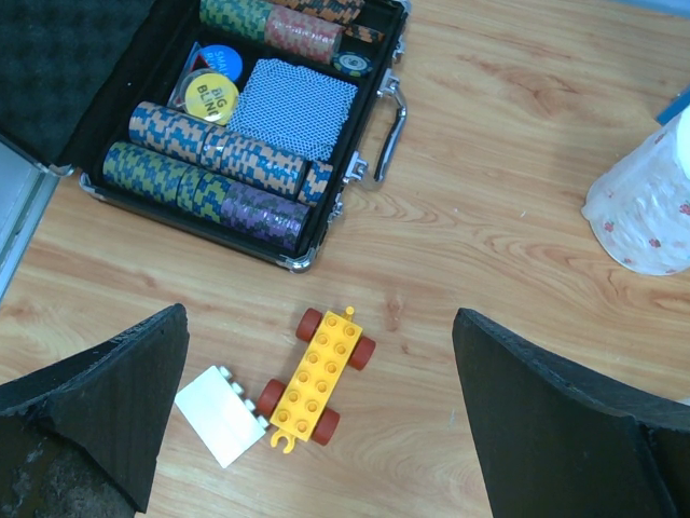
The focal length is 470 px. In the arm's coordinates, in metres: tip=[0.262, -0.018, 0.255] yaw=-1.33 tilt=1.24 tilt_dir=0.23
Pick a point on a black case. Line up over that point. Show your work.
Black case: pixel (47, 67)
Spot straight below the gripper: (309, 385)
Error right in the image: about -0.210 m
Error up in the image: about 0.232 m
Image right, in the arm's axes = (cos(yaw), sin(yaw)) = (cos(-1.33), sin(-1.33)) = (0.238, -0.971)
Image up, in the arm's axes = (-sin(yaw), cos(yaw)) = (0.971, 0.238)
Move = error right * image right + error up * image up = -0.210 * (0.238, -0.971) + 0.232 * (0.971, 0.238) = (0.175, 0.259) m
New position = tip + move = (0.262, -0.018) + (0.175, 0.259) = (0.437, 0.241) m
Distance to move = sqrt(0.175^2 + 0.259^2) = 0.313 m
Lined up before the move (within 0.02 m)? 0.313 >= 0.02, so no
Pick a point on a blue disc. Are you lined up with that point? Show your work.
Blue disc: pixel (222, 58)
Spot straight below the gripper: (309, 385)
Error right in the image: about -0.090 m
Error up in the image: about 0.306 m
Image right, in the arm's axes = (cos(yaw), sin(yaw)) = (cos(-1.33), sin(-1.33)) = (0.238, -0.971)
Image up, in the arm's axes = (-sin(yaw), cos(yaw)) = (0.971, 0.238)
Move = error right * image right + error up * image up = -0.090 * (0.238, -0.971) + 0.306 * (0.971, 0.238) = (0.276, 0.160) m
New position = tip + move = (0.262, -0.018) + (0.276, 0.160) = (0.538, 0.142) m
Distance to move = sqrt(0.276^2 + 0.160^2) = 0.319 m
Lined up (within 0.02 m)? 0.319 >= 0.02, so no
